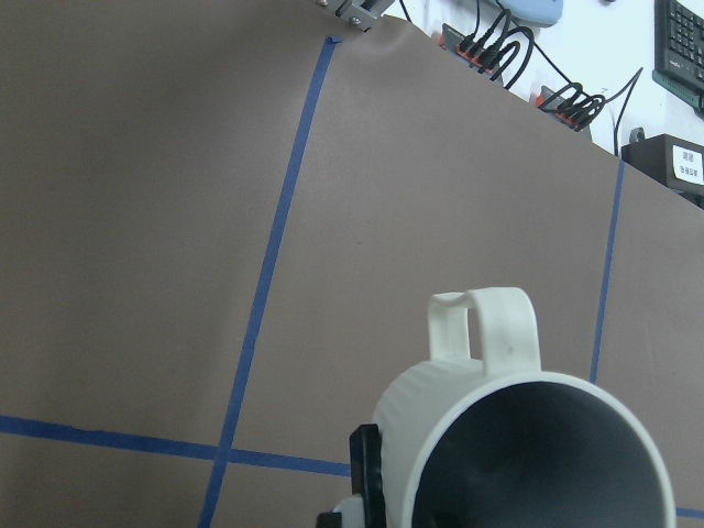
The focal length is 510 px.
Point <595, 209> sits 23.5 inches from the camera.
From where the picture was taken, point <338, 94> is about 17.5 inches away.
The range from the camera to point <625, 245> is 24.4 inches.
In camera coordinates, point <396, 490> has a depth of 5.9 inches.
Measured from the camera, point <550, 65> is 28.0 inches away.
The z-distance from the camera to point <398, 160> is 18.5 inches.
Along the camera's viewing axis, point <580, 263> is 22.7 inches out.
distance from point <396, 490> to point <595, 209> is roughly 21.3 inches
